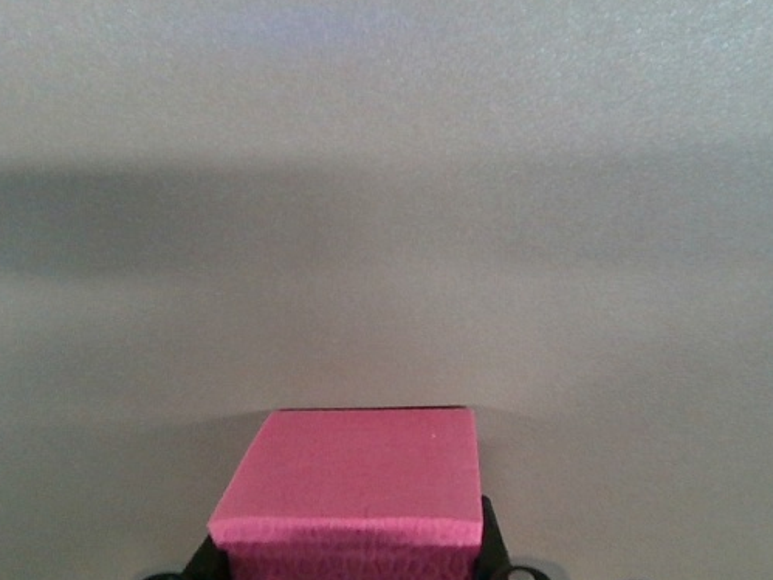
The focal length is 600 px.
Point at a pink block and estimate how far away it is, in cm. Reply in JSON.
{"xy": [346, 518], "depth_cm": 12.1}
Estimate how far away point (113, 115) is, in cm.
15.5
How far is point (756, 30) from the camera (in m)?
0.145
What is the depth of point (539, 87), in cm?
15.0
